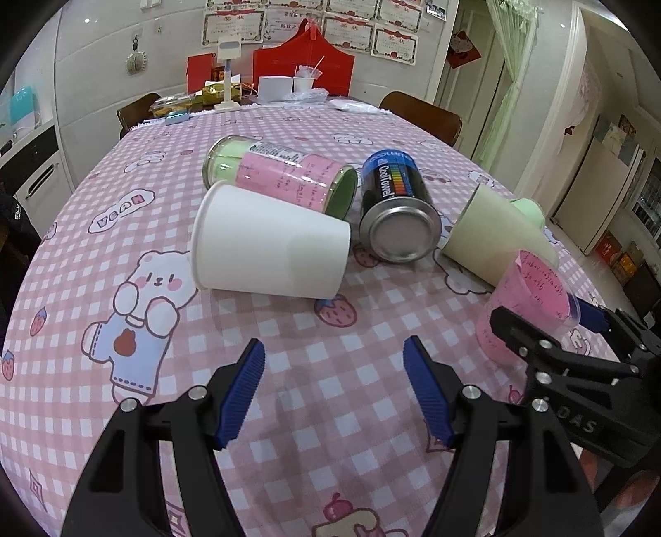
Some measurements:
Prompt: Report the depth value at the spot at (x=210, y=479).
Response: About 3.8 cm

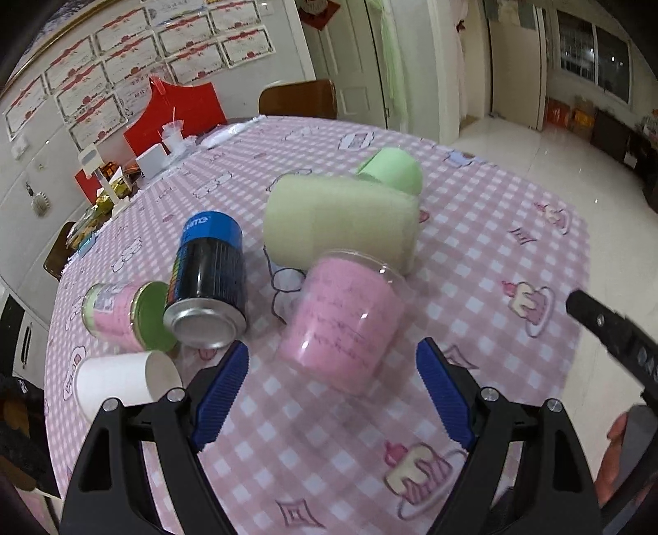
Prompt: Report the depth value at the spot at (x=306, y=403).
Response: About 15.2 cm

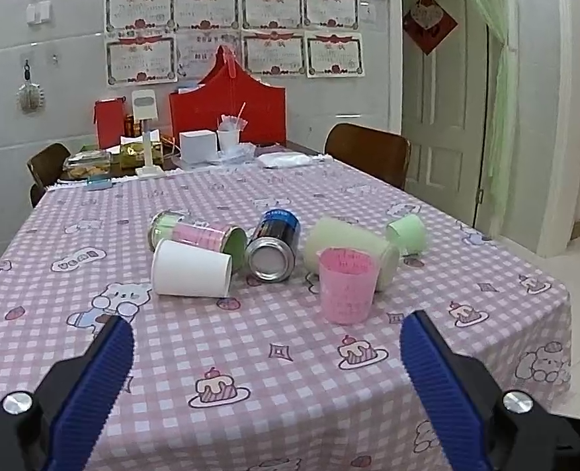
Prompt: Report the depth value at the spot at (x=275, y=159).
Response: About 115.5 cm

